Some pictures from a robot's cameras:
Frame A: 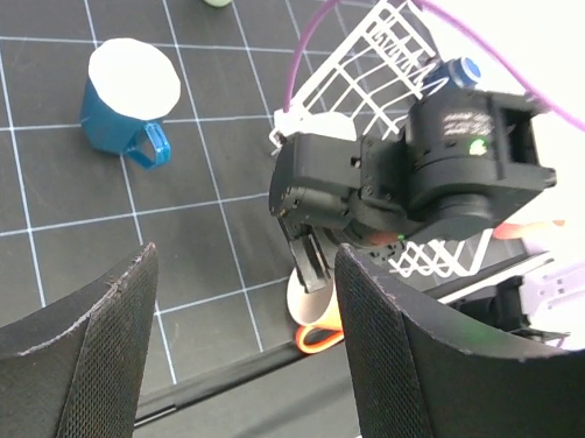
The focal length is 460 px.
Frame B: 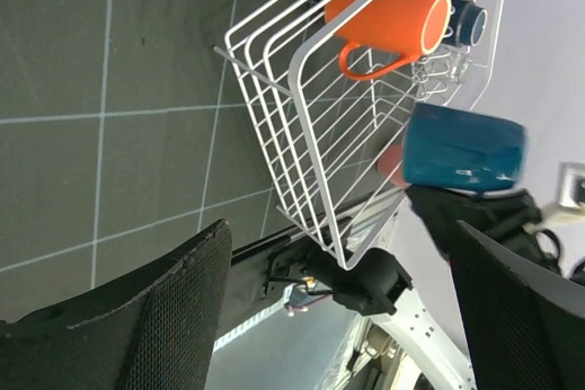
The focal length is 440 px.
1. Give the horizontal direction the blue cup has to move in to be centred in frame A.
Right.
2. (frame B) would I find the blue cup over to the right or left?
Right.
